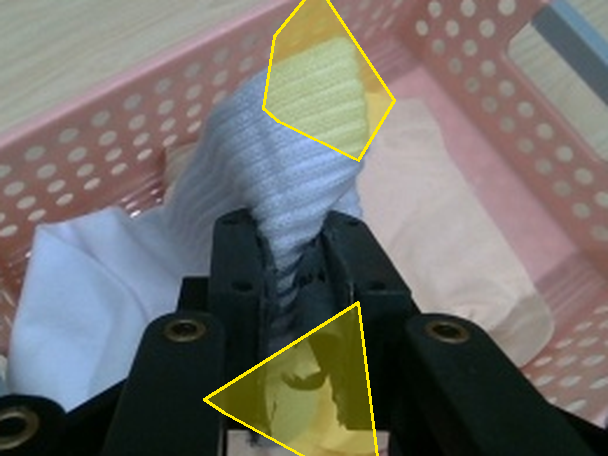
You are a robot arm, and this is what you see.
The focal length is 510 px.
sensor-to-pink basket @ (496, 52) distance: 28.0 centimetres
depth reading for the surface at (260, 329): 8.0 centimetres
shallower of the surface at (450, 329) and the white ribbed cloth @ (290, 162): the surface at (450, 329)
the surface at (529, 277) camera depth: 29.0 centimetres
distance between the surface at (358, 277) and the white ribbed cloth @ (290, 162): 3.0 centimetres
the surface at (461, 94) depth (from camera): 31.2 centimetres
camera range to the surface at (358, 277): 8.5 centimetres
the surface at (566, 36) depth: 24.9 centimetres
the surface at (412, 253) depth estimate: 28.1 centimetres
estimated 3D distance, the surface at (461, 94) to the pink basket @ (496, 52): 3.6 centimetres
